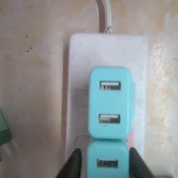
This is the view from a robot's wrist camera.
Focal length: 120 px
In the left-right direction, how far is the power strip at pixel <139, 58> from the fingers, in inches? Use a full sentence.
I need to move sideways to line up with the power strip at pixel <139, 58>, and the move is 1.4 in right.
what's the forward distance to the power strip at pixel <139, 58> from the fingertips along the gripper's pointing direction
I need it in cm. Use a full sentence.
The forward offset of the power strip at pixel <139, 58> from the gripper's fingertips along the gripper's pointing direction is 5.1 cm.
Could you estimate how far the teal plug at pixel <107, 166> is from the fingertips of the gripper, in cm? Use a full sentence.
The gap from the gripper tips to the teal plug at pixel <107, 166> is around 2.7 cm.
